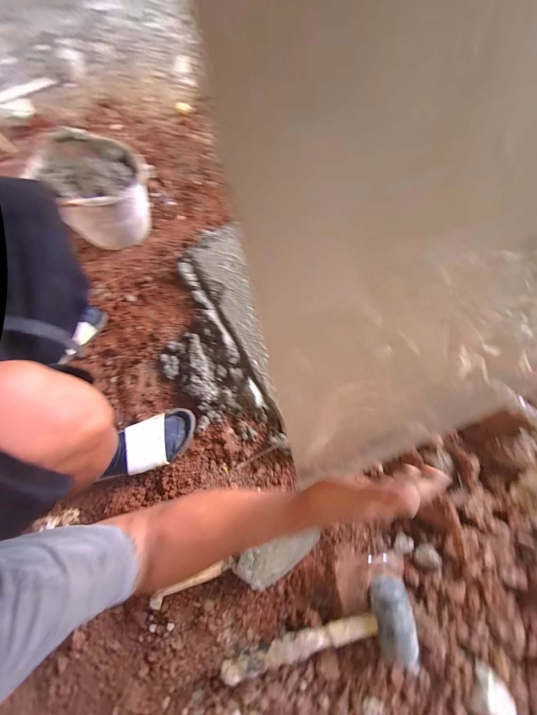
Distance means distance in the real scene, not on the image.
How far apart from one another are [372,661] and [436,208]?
1762mm

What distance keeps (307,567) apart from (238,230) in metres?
0.851

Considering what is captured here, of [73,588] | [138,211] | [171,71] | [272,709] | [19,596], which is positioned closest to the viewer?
[19,596]

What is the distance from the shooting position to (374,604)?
0.397 metres

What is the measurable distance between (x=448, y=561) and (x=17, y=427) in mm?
643

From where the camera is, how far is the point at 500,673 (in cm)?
38.5

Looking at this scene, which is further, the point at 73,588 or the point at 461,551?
the point at 461,551

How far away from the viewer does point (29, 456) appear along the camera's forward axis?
200mm

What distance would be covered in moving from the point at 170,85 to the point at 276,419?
5.430 feet

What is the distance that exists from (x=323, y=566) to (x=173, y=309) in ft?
2.235

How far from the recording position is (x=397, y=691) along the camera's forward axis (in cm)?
39.0

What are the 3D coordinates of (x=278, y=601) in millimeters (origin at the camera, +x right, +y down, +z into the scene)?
(18, 441, 447)

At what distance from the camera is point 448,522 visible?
44.8cm

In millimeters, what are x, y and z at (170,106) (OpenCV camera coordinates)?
(-446, -1139, 1128)

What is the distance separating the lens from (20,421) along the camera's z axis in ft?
0.645

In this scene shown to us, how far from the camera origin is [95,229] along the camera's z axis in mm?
718

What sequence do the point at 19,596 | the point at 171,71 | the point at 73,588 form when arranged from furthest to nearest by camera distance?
1. the point at 171,71
2. the point at 73,588
3. the point at 19,596

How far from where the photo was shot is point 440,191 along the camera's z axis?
1.303 metres

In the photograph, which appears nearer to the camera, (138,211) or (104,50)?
(138,211)

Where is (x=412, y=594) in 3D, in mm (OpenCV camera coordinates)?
(248, 408, 428)

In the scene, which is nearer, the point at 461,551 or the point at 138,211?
the point at 461,551

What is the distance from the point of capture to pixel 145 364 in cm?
63.3

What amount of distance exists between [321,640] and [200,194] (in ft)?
3.808
